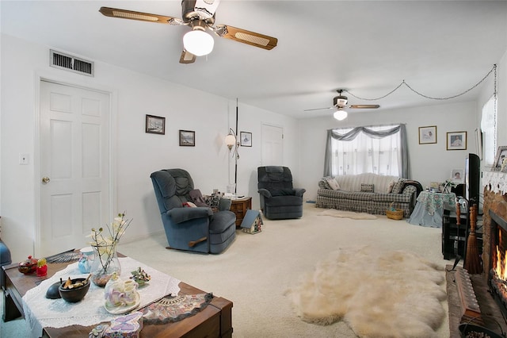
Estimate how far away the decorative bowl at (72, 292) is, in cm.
133.9
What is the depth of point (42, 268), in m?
1.68
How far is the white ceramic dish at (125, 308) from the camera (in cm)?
127.6
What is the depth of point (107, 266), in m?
1.57
